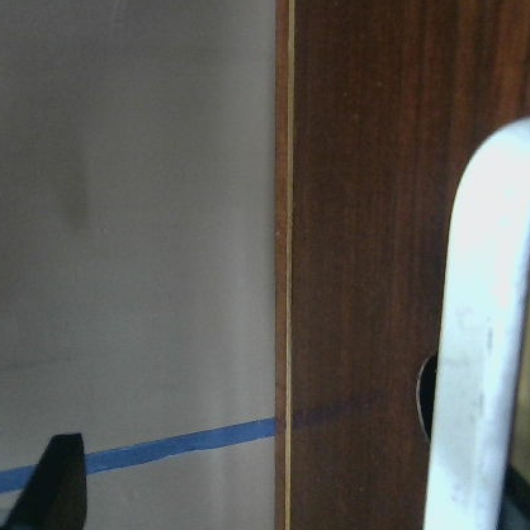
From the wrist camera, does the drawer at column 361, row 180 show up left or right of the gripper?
Hmm, right.
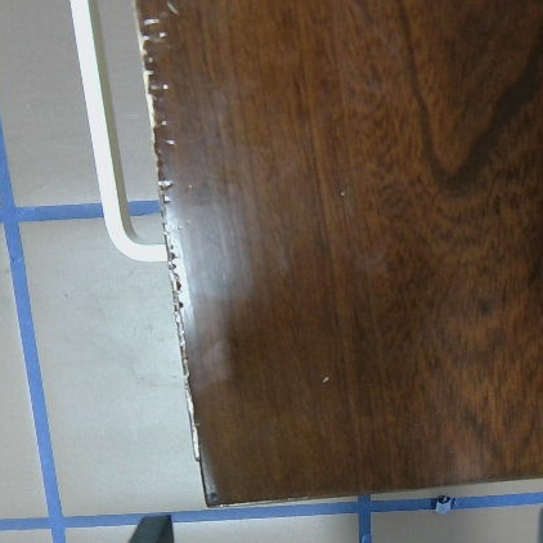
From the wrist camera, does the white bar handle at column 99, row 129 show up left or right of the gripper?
Hmm, left.
